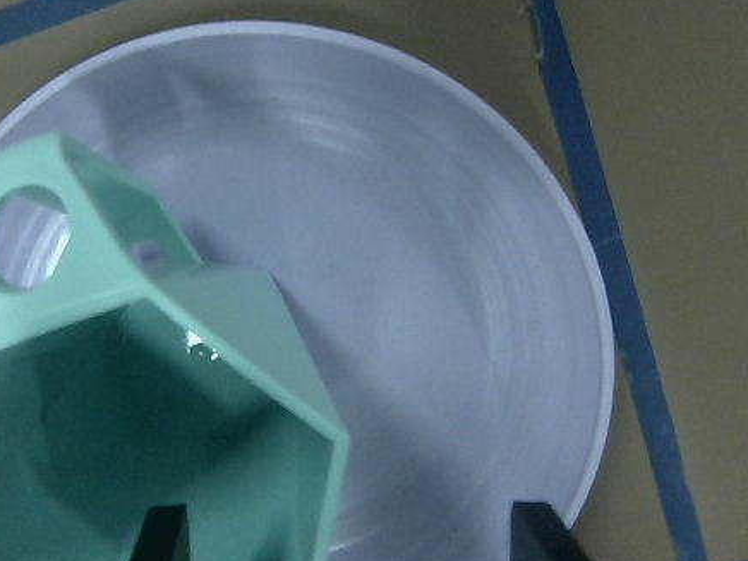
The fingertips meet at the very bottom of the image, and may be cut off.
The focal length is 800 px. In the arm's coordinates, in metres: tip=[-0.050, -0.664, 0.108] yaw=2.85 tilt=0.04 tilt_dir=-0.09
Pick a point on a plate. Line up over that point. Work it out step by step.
Plate: pixel (313, 155)
Going straight down, the gripper lands at: (338, 407)
Gap right in the picture ~ -0.007 m
Gap up in the picture ~ 0.077 m
Picture right, in the arm's axes = (cos(yaw), sin(yaw)) = (cos(2.85), sin(2.85)) = (-0.958, 0.287)
Picture up, in the arm's axes = (-sin(yaw), cos(yaw)) = (-0.287, -0.958)
Move = gap right * picture right + gap up * picture up = -0.007 * (-0.958, 0.287) + 0.077 * (-0.287, -0.958) = (-0.015, -0.076) m
Goal = tip + move = (-0.050, -0.664) + (-0.015, -0.076) = (-0.065, -0.740) m
Distance to move = sqrt((-0.015)**2 + (-0.076)**2) = 0.077 m
Lined up to begin with (within 0.02 m)? 0.077 >= 0.02, so no
